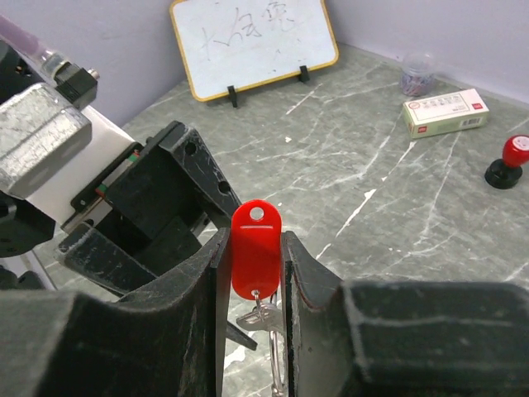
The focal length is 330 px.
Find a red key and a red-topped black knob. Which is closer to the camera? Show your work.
Red key: at (256, 231), depth ≈ 14.2 cm
Red-topped black knob: at (504, 173), depth ≈ 44.0 cm
Comparison: 14.2 < 44.0
Closer to the camera: red key
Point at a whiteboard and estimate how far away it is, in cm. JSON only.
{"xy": [245, 45], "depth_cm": 64.2}
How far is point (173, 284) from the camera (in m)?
0.084
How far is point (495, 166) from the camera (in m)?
0.450
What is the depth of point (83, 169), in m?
0.173
